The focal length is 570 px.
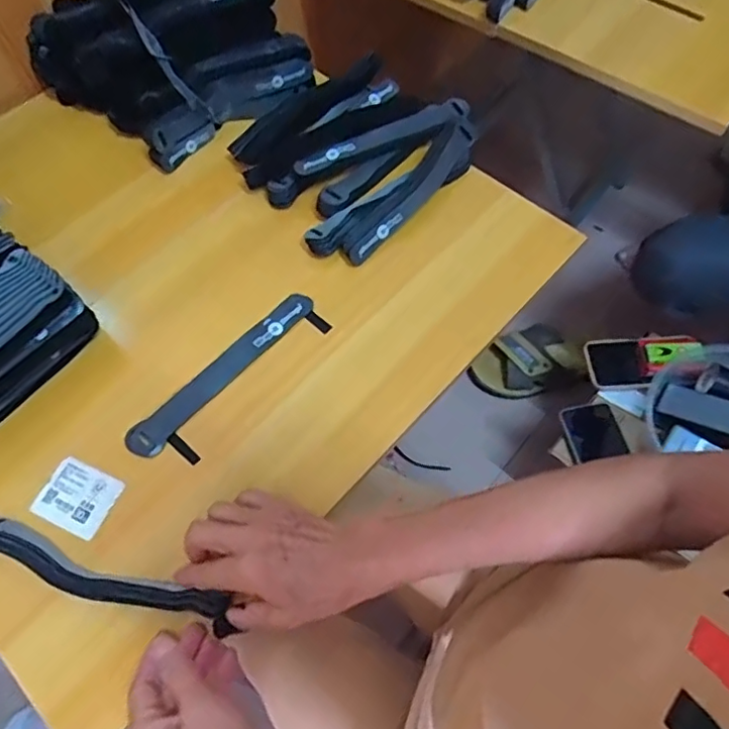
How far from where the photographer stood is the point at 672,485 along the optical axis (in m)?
0.347

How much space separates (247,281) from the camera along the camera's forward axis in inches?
26.21

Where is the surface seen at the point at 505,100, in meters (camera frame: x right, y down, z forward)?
(0.265, -0.498, 1.074)

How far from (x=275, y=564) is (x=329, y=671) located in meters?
0.161

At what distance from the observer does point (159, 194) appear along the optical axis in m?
0.661

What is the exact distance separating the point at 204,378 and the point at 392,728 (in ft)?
1.064

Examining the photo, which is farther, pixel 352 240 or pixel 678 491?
pixel 352 240

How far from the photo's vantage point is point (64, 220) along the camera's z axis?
0.702 m

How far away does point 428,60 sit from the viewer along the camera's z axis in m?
1.066

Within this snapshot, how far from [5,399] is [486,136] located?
1019 mm

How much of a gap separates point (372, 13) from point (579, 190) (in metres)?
0.566

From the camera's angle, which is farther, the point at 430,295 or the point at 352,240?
the point at 430,295

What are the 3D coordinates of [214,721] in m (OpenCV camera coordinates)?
(-0.083, 0.197, 0.314)

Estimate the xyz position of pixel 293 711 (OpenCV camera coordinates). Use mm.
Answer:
(-57, 278, 457)

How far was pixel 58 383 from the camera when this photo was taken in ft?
2.207

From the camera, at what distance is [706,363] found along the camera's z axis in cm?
80.3

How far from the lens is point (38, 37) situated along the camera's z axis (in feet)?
1.983

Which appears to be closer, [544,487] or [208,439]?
[544,487]

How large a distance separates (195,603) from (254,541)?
67 millimetres

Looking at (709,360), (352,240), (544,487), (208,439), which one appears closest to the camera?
(544,487)

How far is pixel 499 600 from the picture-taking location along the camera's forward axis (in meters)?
0.414

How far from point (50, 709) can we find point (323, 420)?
0.349 meters

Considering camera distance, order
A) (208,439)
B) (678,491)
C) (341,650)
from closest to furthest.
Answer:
1. (678,491)
2. (341,650)
3. (208,439)
